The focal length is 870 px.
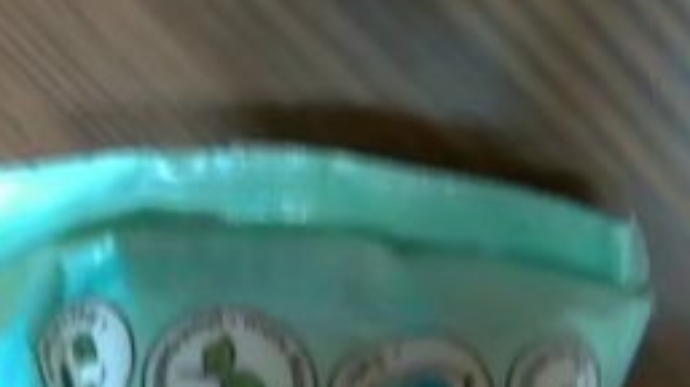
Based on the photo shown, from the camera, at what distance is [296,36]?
11.3cm

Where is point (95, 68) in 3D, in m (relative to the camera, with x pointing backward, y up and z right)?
(-0.121, 0.017, -0.035)

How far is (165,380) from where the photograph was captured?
0.217 ft

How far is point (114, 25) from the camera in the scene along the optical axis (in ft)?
0.389

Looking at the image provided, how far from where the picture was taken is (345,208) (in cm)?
8.7

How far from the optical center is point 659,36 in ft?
0.337

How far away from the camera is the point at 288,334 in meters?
0.068

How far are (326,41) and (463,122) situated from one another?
2.0 centimetres

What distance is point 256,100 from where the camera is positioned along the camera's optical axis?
0.116 meters

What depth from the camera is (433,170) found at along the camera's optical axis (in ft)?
0.368

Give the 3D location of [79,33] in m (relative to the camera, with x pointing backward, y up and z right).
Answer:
(-0.120, 0.022, -0.037)

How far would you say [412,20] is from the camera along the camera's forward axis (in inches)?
4.29

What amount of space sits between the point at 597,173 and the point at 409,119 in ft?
0.078

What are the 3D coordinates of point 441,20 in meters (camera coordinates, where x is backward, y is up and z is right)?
(-0.108, 0.021, 0.012)
